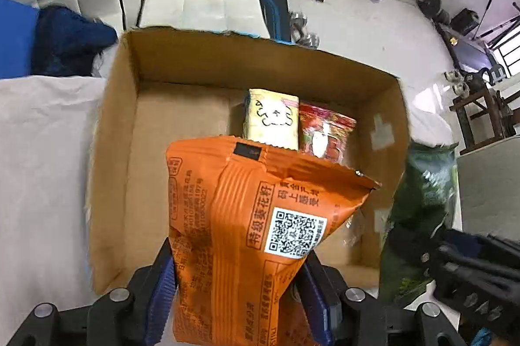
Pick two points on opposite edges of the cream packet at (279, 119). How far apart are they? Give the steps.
Physical span: about 6.6 cm
Edge pixels: (245, 113), (298, 123)
Apparent span = sqrt((298 - 245)^2 + (123 - 113)^2) = 54 px
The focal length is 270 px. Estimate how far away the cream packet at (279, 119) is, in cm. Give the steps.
Distance = focal length * physical span / apparent span = 270 * 6.6 / 54 = 33.0 cm
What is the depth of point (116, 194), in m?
0.27
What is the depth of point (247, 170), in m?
0.10
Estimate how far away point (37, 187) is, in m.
0.28
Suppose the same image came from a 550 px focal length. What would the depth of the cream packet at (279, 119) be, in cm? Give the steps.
Distance = focal length * physical span / apparent span = 550 * 6.6 / 54 = 67.2 cm
